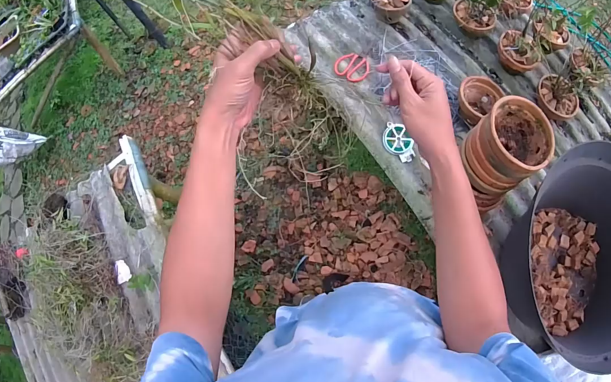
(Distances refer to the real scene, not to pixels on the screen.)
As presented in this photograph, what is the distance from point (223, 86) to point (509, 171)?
50.5cm

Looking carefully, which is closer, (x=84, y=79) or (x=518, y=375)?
(x=518, y=375)

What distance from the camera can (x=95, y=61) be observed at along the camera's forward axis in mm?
2074

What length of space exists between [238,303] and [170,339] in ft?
3.89

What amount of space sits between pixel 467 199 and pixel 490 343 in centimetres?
17.5

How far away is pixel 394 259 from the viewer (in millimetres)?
1404

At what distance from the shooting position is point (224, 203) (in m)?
0.40

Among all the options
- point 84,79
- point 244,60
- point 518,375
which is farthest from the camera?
point 84,79

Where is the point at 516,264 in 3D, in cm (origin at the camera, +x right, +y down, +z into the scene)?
(55.9, 18.4, 77.9)

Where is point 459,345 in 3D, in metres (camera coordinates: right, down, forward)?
(0.194, 0.189, 0.373)

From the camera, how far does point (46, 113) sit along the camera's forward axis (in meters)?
1.95

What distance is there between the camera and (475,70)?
0.98 meters

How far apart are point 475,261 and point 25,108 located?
2.90m

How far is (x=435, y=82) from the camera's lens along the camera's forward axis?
403 millimetres

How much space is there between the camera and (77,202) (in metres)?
1.06

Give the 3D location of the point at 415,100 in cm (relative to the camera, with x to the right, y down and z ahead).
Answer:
(13.7, -11.3, 40.9)

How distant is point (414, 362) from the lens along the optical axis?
0.828 feet

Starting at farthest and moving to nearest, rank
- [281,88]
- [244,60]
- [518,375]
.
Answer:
[281,88]
[244,60]
[518,375]

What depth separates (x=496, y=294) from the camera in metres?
0.37

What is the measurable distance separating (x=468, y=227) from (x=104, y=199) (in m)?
1.10

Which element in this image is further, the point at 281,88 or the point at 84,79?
the point at 84,79

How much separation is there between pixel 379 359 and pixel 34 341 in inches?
51.34

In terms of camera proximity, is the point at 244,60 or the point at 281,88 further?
the point at 281,88
